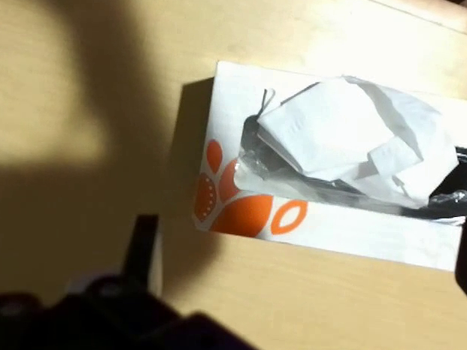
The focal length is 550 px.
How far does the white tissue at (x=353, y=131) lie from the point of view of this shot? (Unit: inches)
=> 13.5 in.
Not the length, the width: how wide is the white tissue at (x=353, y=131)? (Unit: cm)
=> 6.4 cm.
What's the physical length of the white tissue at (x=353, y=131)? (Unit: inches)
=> 4.8 in.
